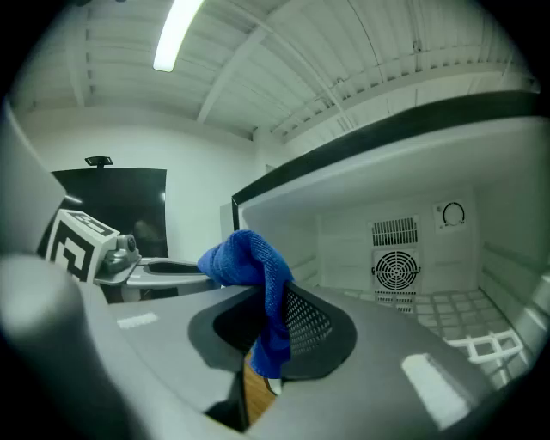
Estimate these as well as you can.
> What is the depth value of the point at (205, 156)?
4.8 feet
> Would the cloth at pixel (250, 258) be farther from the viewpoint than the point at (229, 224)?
no
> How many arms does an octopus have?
Eight arms.
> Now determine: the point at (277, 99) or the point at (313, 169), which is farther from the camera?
the point at (277, 99)
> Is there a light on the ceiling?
Yes, a long bright light is on the ceiling.
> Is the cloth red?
No, it's blue.
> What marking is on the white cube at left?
It has bold black square-shaped markings, like a fiducial tag.
